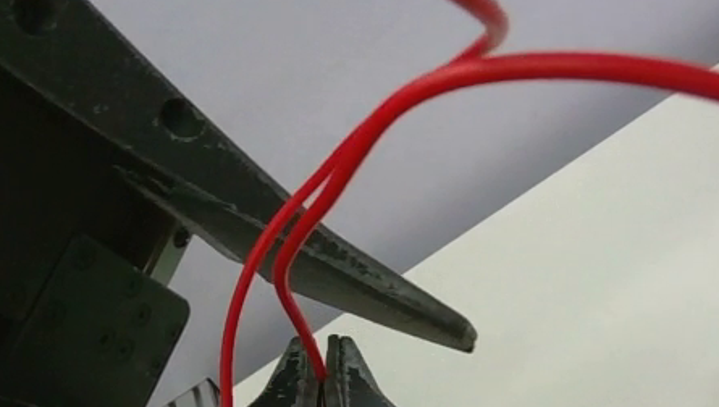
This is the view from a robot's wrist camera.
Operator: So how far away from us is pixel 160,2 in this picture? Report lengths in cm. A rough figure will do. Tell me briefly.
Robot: The distance from the camera to pixel 160,2 is 58 centimeters.
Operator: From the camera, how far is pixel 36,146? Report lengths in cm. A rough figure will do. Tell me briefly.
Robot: The range from the camera to pixel 36,146 is 14 centimeters.
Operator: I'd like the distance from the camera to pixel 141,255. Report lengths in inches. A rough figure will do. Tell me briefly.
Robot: From where the picture was taken, pixel 141,255 is about 7 inches away.
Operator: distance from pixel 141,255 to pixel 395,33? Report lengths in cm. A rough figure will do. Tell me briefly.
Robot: The distance separating pixel 141,255 and pixel 395,33 is roughly 53 centimeters.
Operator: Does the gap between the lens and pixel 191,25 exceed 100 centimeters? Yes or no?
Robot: No.
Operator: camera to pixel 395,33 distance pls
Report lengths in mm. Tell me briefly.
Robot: In camera coordinates, pixel 395,33 has a depth of 660 millimeters.
